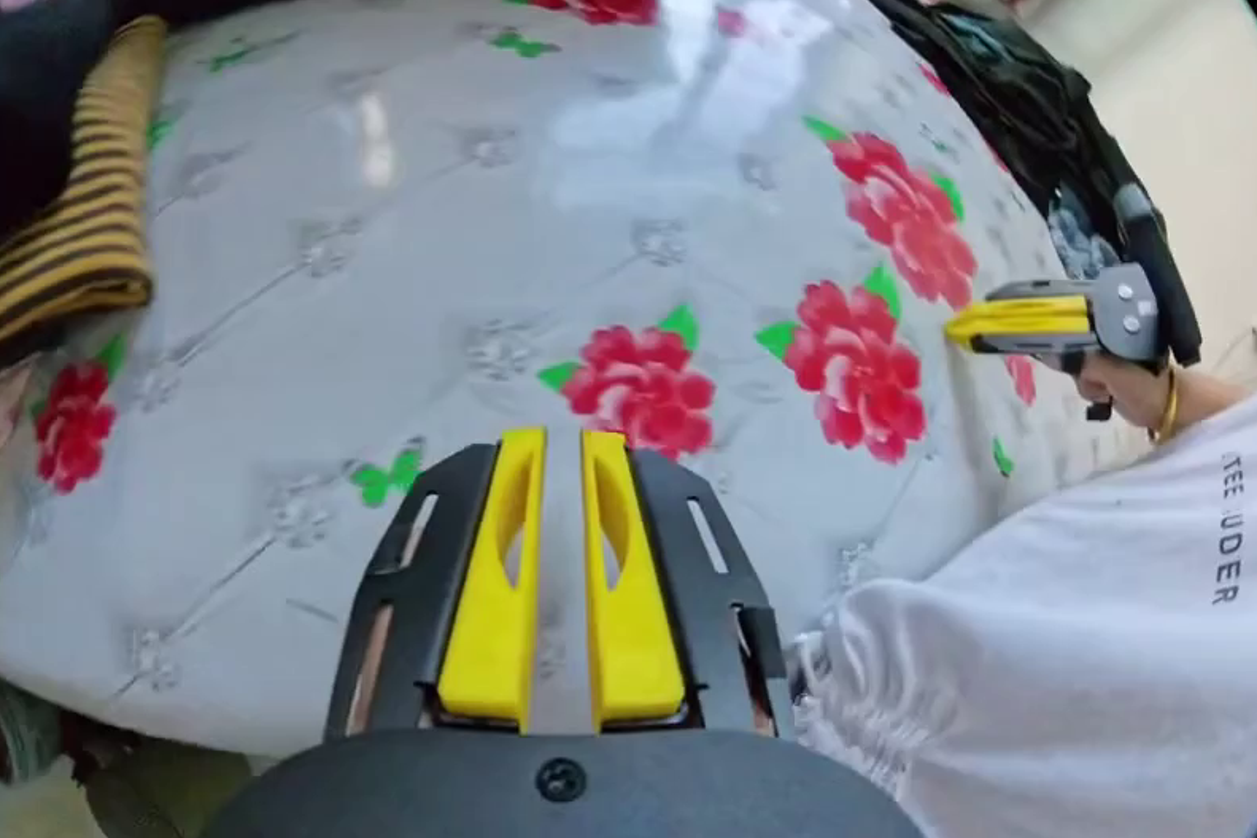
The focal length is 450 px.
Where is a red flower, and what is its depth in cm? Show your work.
Pixel: (641, 388)
Edges: (581, 360), (710, 408)
Span in pixels = sqrt((710 - 581)**2 + (408 - 360)**2) = 138 px
Actual span ~ 8.8 cm
Depth = focal length * actual span / span in pixels = 450 * 8.8 / 138 = 28.7 cm
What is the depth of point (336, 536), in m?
0.221
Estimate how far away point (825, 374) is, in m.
0.303
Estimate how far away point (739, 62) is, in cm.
37.6
